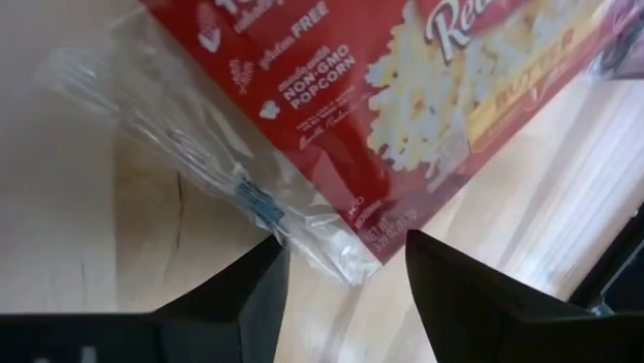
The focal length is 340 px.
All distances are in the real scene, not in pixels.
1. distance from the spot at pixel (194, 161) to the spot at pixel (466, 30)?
approx 7.6 cm
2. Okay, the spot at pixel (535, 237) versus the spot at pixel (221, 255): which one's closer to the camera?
The spot at pixel (221, 255).
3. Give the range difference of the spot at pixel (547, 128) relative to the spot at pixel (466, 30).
The spot at pixel (547, 128) is 7.7 cm farther back.
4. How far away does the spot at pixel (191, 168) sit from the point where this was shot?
The camera is 7.7 cm from the spot at pixel (191, 168).
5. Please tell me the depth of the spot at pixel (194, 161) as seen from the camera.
Depth: 7.5 cm.
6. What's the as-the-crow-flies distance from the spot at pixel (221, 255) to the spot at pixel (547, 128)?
Somewhere around 16.3 cm.
